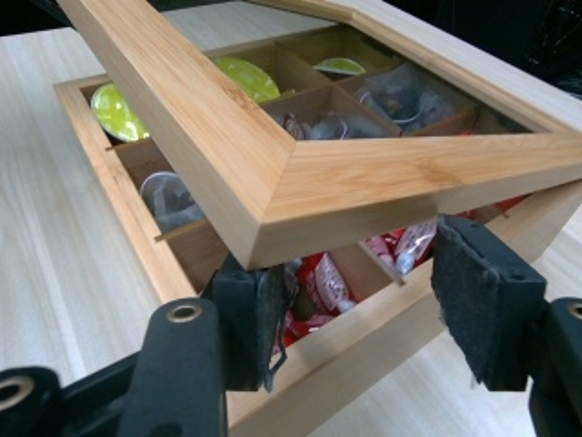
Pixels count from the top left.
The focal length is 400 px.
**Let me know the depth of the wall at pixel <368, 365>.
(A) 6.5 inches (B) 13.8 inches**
A

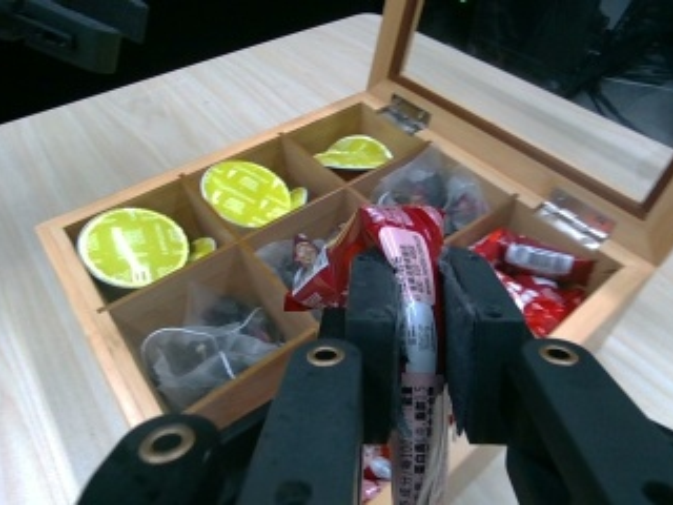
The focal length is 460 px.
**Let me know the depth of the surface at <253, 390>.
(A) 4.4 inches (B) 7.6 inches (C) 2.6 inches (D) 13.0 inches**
B

